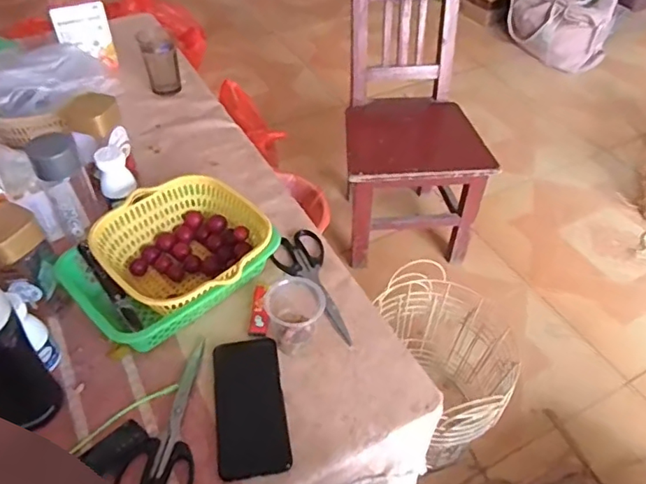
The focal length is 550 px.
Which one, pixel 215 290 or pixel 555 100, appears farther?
pixel 555 100

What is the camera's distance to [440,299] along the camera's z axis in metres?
1.00

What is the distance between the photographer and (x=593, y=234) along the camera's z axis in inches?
55.52

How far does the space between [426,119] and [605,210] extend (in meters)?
0.57

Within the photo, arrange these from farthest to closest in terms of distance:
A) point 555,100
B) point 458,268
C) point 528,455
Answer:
point 555,100 > point 458,268 > point 528,455

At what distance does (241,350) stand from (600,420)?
80.8 centimetres

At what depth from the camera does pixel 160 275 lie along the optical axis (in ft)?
2.41

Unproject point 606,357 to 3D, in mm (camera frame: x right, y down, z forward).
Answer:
(616, 251, 1185)

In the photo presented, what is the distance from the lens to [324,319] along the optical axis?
2.281 feet

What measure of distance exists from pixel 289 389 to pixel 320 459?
0.09 metres

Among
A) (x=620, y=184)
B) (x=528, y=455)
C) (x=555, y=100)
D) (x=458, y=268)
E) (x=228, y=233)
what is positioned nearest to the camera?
(x=228, y=233)

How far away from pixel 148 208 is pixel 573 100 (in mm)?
1621

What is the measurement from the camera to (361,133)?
52.11 inches

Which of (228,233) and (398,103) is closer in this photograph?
(228,233)

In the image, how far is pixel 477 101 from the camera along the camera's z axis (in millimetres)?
1812

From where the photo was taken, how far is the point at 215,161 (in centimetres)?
91.9

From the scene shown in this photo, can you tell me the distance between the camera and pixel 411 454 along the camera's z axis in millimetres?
648

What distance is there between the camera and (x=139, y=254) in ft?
2.47

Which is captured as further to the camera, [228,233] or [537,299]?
[537,299]

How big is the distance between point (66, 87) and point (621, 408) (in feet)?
3.89

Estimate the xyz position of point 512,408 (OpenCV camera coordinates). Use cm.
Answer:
(37.3, 32.9, 107.6)

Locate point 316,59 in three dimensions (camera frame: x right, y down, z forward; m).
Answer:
(-0.024, -0.653, 1.956)

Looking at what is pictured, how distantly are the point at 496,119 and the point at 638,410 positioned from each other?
0.98 m
